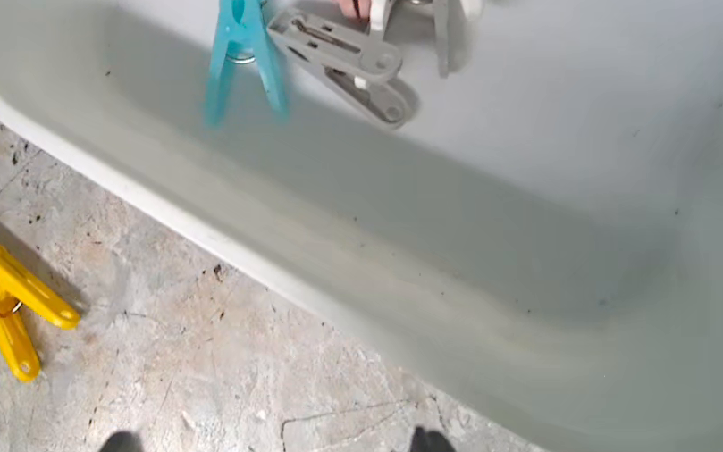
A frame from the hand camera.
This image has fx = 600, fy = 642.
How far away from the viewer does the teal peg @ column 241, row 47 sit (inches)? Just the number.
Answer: 8.3
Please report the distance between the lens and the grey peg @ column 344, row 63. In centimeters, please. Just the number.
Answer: 20.2
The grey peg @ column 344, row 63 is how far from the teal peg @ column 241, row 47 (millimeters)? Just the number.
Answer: 40
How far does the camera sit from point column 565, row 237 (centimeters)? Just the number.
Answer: 20.6
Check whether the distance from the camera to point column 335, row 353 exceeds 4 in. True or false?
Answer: true
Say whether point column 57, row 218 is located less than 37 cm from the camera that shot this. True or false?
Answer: true
